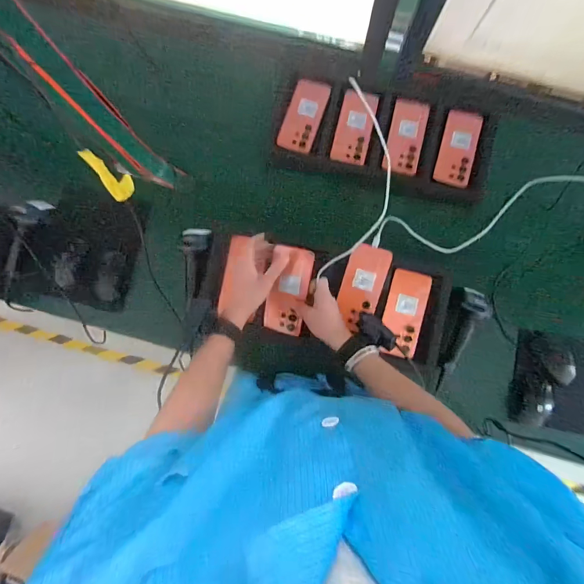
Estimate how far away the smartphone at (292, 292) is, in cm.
61.4
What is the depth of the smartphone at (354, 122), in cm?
71.8
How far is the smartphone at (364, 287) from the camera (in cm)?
64.8
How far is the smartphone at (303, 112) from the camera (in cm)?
71.9
